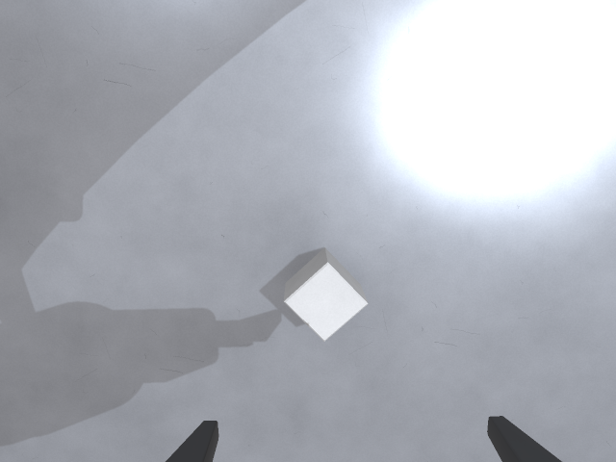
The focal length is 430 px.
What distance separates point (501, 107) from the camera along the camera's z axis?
0.721ft

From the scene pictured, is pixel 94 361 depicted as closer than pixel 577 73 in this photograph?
No

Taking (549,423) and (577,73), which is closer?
(577,73)

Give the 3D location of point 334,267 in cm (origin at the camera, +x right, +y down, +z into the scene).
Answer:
(1.3, 1.8, 21.1)

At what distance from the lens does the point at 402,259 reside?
23.6 centimetres

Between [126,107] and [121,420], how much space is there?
17.9 centimetres

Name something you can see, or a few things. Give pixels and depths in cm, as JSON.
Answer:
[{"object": "cube", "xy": [324, 295], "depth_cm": 20.9}]

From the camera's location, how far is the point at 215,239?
0.233m

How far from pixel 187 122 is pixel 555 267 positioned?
0.212 m

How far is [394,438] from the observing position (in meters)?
0.261

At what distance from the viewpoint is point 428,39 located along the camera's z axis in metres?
0.212

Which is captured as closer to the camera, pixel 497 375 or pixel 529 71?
pixel 529 71

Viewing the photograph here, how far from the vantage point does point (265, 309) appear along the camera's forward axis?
0.793 feet

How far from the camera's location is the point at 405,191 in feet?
0.749

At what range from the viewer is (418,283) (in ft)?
0.786

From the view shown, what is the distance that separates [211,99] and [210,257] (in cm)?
8.2

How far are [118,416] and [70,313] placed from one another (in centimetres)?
6.8

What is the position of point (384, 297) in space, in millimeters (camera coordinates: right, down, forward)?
(43, 37, 241)
